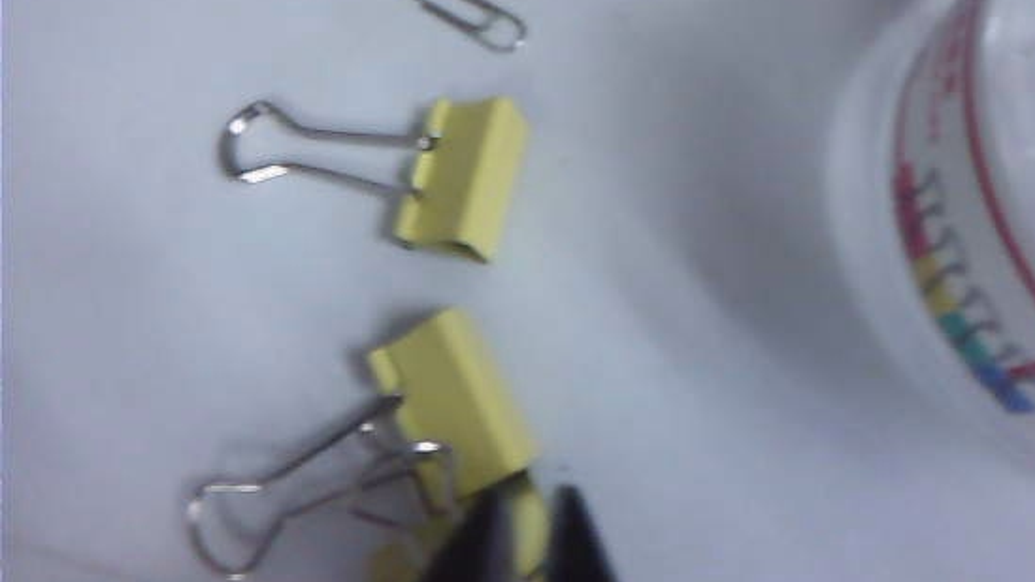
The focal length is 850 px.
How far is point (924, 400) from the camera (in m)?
0.138
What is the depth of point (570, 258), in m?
0.143
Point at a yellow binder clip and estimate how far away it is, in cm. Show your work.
Location: (472, 144)
Endpoints: (226, 123), (514, 184)
Span in the image = sqrt((514 - 226)**2 + (184 - 123)**2) = 294 px
Actual span ~ 5.2 cm
Depth = focal length * actual span / span in the image = 850 * 5.2 / 294 = 15.0 cm
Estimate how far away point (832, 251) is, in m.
0.146
